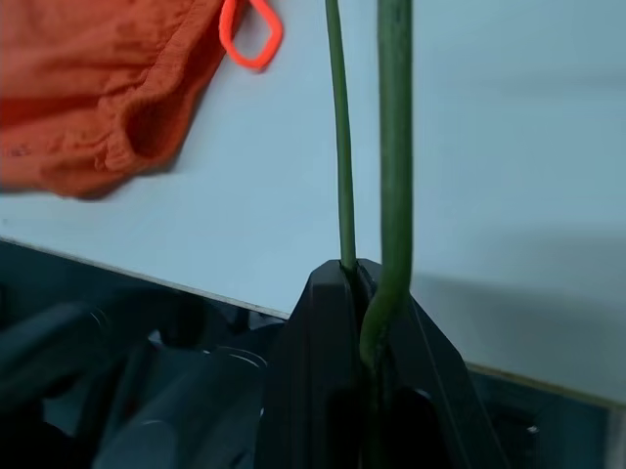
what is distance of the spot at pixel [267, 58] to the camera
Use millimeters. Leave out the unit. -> 192
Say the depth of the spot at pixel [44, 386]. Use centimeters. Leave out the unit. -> 41.2
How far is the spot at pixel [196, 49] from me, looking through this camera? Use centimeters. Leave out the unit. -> 20.1
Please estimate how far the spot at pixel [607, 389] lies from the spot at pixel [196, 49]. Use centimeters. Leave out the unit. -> 22.6
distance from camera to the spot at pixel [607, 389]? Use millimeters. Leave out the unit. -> 118
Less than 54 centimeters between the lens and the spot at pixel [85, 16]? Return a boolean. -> True
